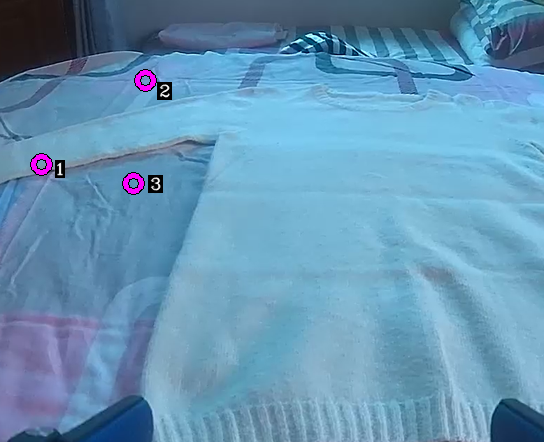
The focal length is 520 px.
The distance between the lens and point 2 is 31.0 inches.
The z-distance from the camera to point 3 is 20.1 inches.
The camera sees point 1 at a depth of 21.9 inches.
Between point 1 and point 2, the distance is 11.3 inches.
